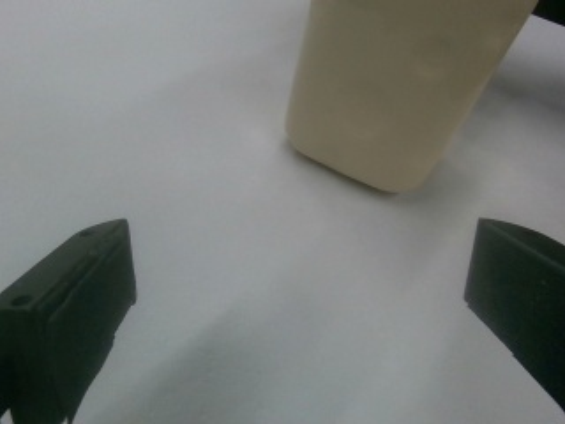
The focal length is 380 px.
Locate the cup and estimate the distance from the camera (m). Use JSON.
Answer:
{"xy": [406, 80], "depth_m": 0.159}

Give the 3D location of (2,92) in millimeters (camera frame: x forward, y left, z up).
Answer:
(206, 158, 67)

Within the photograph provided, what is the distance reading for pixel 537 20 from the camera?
0.491m

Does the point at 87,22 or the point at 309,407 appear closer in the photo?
the point at 309,407

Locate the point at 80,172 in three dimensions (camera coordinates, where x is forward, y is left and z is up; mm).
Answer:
(177, 97, 19)

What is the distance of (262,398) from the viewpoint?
0.417 feet

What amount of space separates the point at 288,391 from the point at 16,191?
14.3 cm

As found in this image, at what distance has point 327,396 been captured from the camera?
0.432 feet

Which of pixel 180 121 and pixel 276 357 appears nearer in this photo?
pixel 276 357

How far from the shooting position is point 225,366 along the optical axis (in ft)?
0.430

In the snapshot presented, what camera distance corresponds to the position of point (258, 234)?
0.569 feet

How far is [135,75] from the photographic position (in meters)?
0.243

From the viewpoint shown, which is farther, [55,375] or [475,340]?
[475,340]

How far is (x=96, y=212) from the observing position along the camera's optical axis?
0.164m

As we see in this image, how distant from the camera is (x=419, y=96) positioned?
16.1 cm

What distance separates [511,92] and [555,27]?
0.780 ft

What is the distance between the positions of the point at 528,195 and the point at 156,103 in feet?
0.751

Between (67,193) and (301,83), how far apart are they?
0.392 feet
